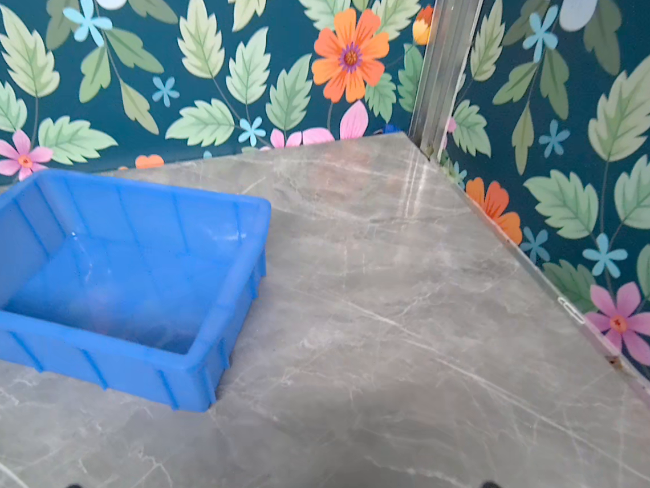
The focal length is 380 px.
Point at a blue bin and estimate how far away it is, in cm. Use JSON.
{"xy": [99, 277], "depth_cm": 29.8}
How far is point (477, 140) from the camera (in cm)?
39.8
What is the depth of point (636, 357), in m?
0.282
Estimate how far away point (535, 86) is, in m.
0.327
